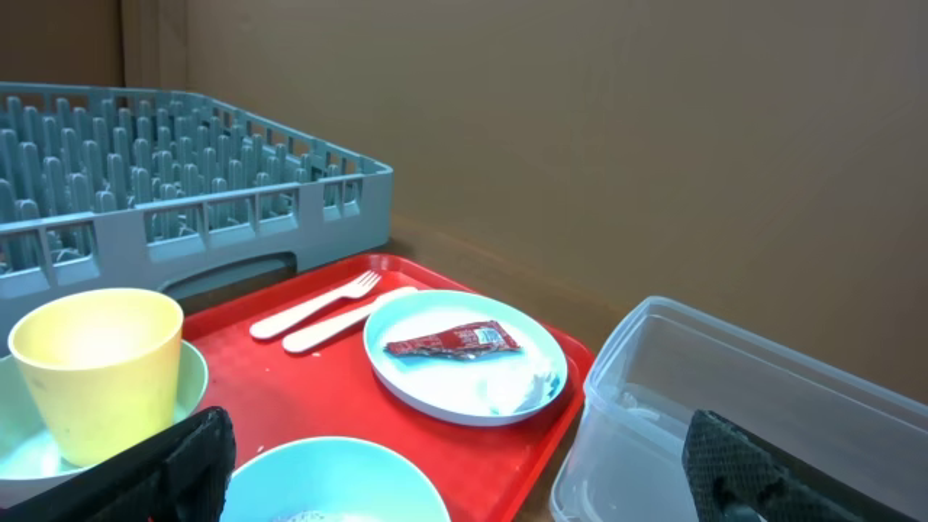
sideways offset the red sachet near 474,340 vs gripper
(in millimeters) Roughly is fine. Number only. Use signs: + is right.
+12
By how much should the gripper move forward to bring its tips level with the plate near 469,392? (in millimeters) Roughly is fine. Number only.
235
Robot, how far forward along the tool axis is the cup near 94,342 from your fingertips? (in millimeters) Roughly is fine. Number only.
154
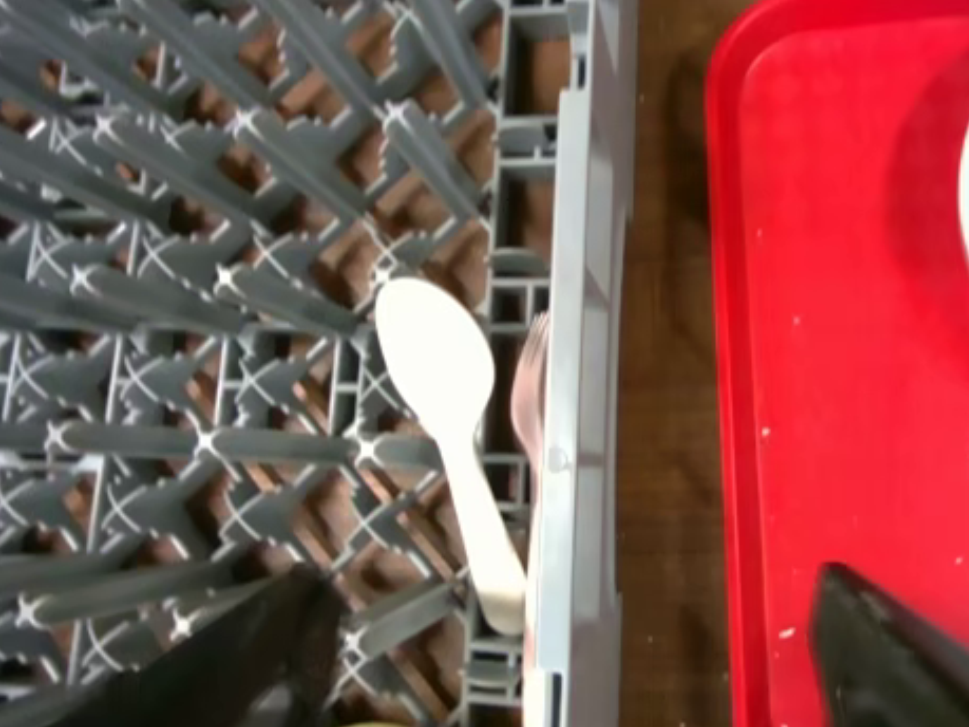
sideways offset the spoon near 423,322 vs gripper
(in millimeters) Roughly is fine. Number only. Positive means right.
-48
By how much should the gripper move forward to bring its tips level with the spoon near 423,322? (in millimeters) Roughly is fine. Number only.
128
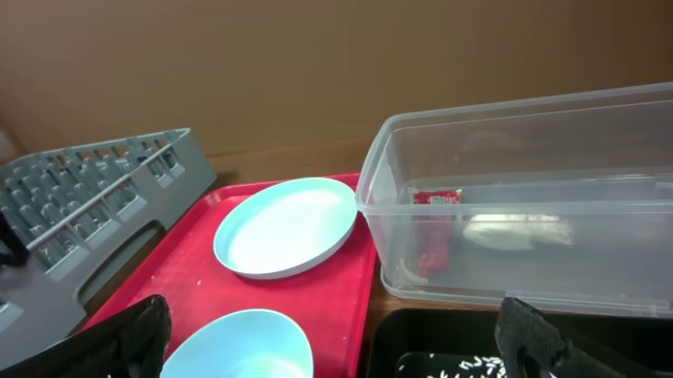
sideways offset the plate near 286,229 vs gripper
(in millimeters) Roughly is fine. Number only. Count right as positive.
-61
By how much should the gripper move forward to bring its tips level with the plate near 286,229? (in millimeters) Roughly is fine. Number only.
297
